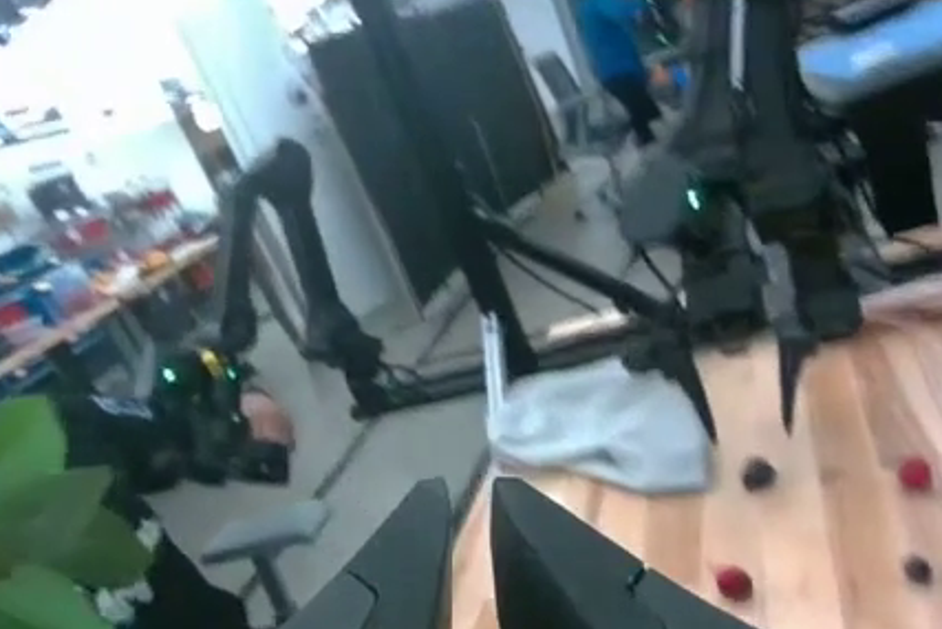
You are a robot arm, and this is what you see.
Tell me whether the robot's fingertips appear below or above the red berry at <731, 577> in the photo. Above.
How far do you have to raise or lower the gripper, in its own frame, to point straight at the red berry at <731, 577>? 240 mm down.
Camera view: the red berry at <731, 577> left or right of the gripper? Right.
